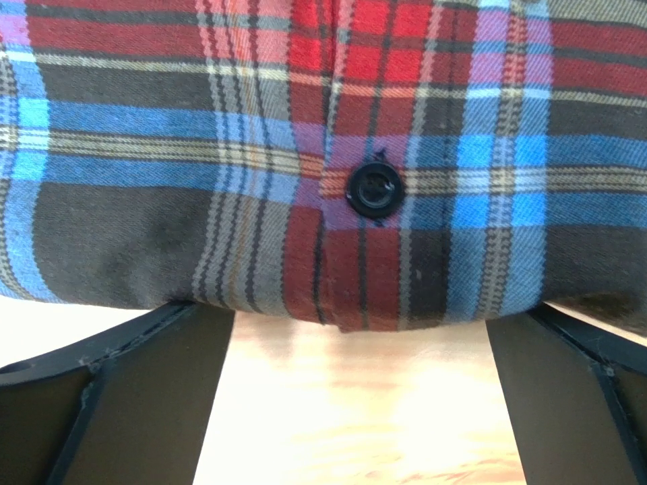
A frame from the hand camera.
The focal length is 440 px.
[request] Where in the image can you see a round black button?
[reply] 374,190
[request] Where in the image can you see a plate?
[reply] This photo doesn't show any plate.
